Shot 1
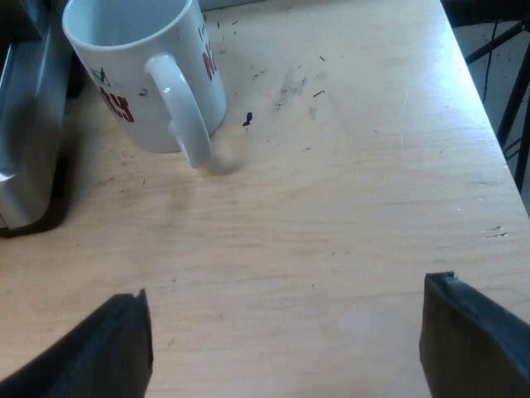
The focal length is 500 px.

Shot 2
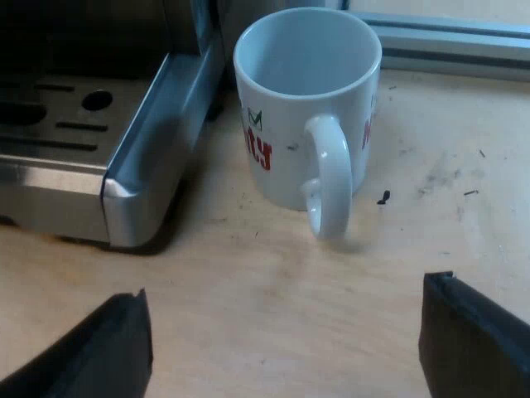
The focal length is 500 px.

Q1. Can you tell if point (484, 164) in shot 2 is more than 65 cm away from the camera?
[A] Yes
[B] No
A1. B

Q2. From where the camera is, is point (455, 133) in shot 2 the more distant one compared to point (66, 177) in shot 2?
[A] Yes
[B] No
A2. A

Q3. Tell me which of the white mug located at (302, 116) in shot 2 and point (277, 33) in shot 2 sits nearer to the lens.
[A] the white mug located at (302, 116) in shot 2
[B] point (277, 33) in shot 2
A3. A

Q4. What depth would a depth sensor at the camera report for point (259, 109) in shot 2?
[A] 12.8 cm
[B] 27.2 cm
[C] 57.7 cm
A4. B

